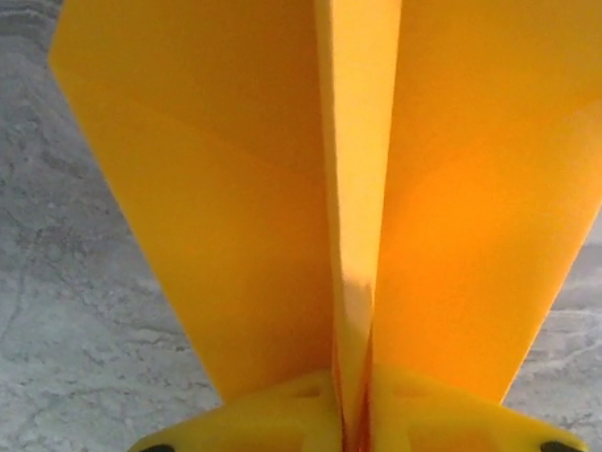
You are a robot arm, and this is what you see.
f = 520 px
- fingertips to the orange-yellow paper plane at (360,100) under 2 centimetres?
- no
